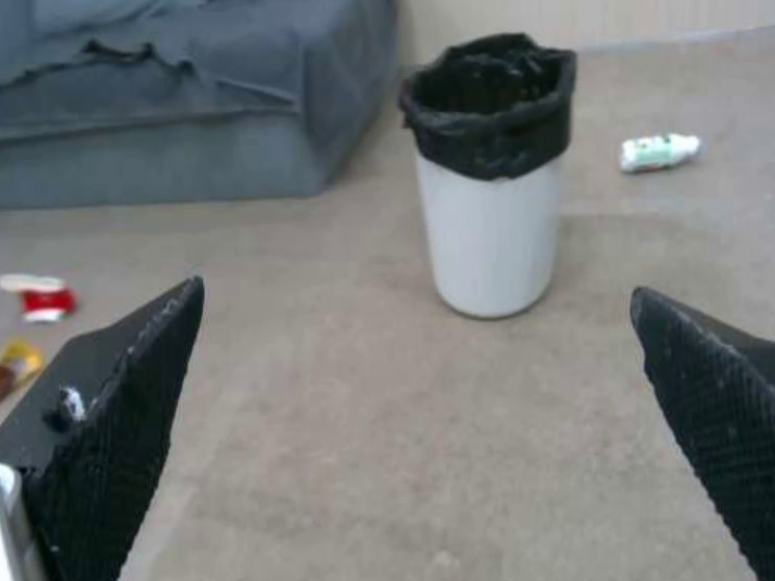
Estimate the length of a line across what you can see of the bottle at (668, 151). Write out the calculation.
Physical size ≈ 14.9 cm
Opposite edges: (620, 158), (701, 147)
Size in the image = sqrt((701 - 620)^2 + (158 - 147)^2) = 82 px
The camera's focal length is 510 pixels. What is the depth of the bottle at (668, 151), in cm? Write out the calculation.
Distance = focal length * physical size / size in the image = 510 * 14.9 / 82 = 92.7 cm
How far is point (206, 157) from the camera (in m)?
1.25
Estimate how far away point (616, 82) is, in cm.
134.3
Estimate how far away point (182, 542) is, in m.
0.62
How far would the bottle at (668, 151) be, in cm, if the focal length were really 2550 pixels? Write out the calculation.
Distance = focal length * physical size / size in the image = 2550 * 14.9 / 82 = 463.4 cm
